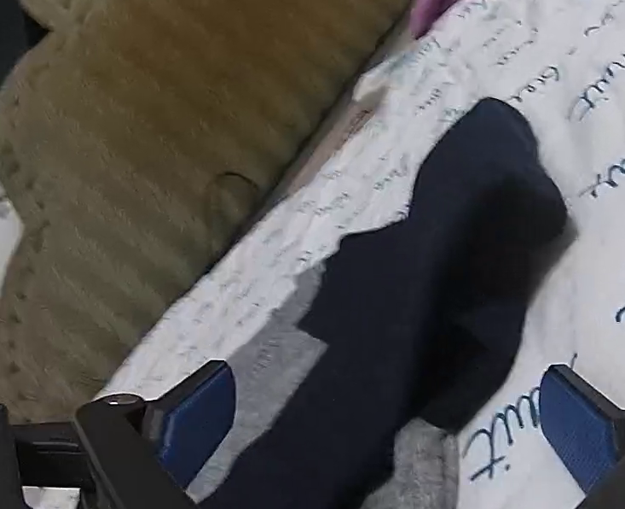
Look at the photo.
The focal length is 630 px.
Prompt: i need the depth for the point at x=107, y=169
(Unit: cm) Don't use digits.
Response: One hundred eleven centimetres.

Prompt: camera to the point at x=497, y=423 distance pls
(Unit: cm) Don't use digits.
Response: Fifteen centimetres.

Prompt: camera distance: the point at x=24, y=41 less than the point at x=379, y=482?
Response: No.

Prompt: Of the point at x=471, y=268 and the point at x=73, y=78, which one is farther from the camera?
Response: The point at x=73, y=78.

